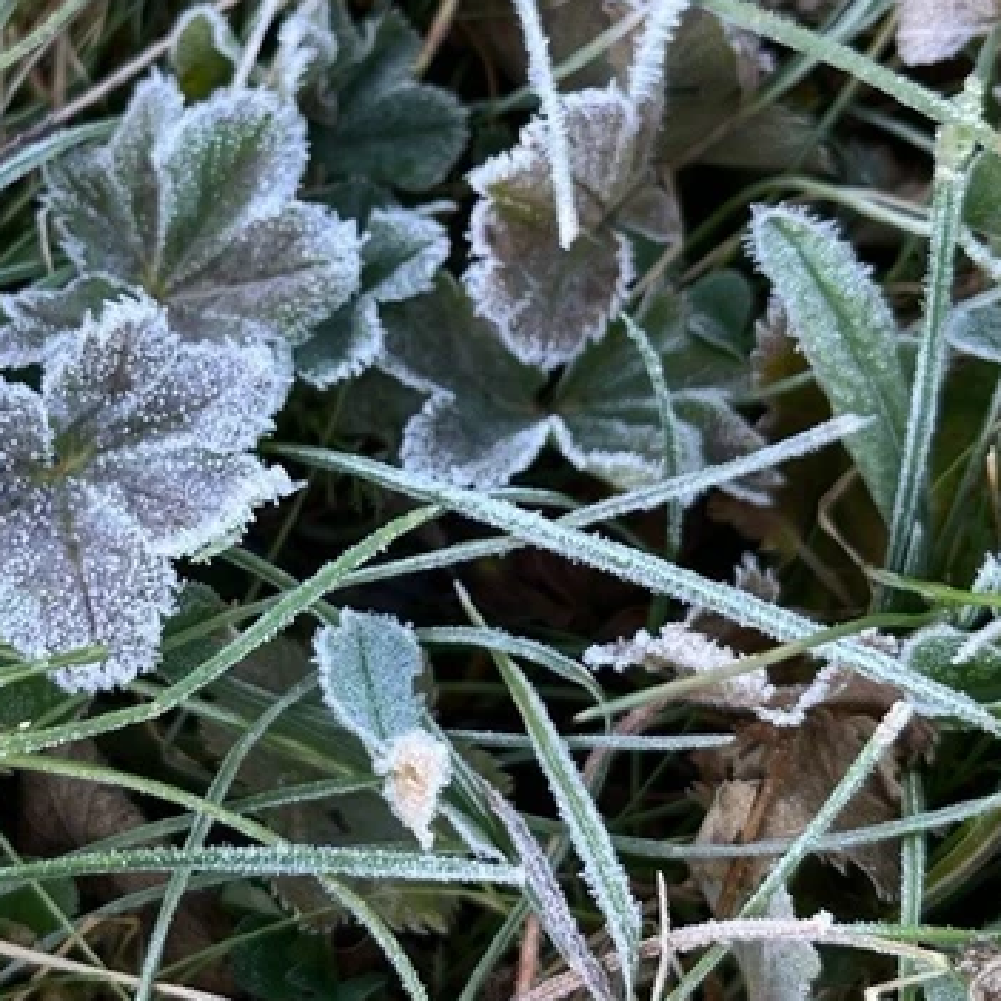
Q: How far away from the viewer does the green leaf with white frost at 839,335 sit?
A: Around 9.6 inches.
